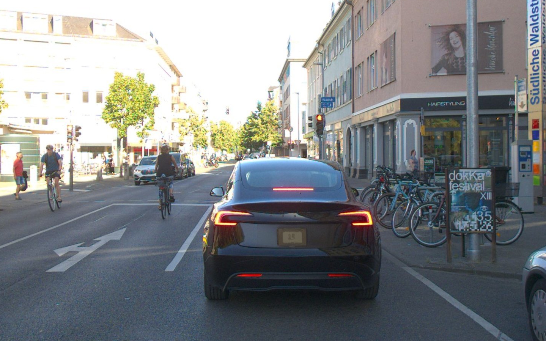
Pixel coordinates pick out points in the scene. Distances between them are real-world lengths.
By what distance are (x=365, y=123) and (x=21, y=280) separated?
97.9 feet

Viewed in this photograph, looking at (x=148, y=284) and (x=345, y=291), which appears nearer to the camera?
(x=345, y=291)

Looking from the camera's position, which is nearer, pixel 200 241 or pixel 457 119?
pixel 200 241

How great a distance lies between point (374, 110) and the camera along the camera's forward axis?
32724 millimetres

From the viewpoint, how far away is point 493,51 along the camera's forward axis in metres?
26.1

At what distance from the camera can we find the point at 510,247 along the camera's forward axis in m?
9.65

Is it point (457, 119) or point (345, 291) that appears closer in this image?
point (345, 291)

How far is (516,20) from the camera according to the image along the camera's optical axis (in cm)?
2580

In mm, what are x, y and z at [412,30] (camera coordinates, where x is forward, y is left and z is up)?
(27141, -6222, 5957)

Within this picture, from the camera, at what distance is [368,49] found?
34636 millimetres

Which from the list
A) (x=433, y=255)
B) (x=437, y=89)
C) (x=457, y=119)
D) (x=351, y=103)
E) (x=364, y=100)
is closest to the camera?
(x=433, y=255)

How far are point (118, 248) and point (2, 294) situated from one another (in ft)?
10.6

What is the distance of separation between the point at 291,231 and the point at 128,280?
2.64 m

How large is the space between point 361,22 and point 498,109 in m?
14.1

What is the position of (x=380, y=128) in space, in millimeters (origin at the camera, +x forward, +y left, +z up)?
(32386, -5692, 2120)

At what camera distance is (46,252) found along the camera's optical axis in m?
9.83

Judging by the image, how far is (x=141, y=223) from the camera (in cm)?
1376

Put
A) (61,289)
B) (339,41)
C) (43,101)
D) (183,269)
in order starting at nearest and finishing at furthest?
(61,289) < (183,269) < (339,41) < (43,101)

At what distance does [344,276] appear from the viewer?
5.74m

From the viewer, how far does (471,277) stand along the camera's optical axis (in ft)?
25.1

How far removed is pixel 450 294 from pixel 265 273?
2.29 metres

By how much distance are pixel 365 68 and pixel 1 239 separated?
27.0 m

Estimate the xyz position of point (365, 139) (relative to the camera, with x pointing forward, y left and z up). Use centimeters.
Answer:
(3741, -563, 181)
